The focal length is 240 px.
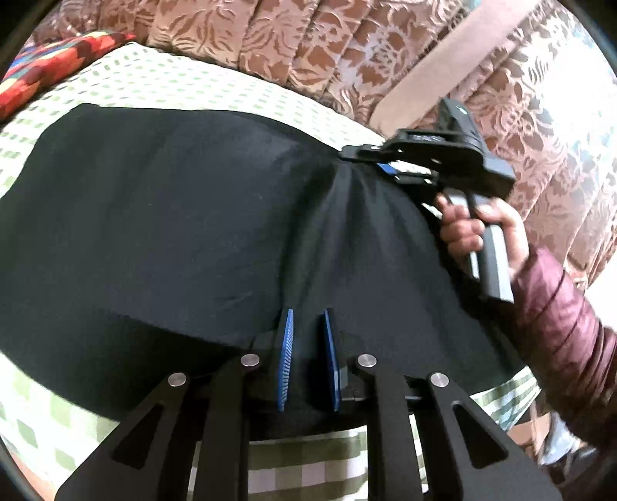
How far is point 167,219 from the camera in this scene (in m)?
0.12

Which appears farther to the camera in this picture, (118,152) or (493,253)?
(493,253)

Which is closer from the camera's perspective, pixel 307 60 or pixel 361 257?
pixel 361 257

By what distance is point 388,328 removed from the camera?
0.473ft

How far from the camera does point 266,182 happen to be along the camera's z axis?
0.16 m

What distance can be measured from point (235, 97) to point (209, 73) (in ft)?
0.35

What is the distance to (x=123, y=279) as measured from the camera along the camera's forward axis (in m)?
0.09

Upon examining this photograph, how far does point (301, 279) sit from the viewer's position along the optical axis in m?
0.13

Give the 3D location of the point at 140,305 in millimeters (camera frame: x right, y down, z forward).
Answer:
(-80, 23, 91)

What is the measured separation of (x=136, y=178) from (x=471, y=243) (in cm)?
27.1

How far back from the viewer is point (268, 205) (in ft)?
0.50

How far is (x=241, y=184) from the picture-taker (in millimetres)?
151

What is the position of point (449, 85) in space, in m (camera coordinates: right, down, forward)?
(0.269, -0.330, 0.307)

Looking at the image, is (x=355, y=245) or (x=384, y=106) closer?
(x=355, y=245)

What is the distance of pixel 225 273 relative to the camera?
0.12 metres

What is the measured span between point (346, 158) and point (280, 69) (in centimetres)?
29.4

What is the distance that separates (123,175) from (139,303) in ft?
0.29
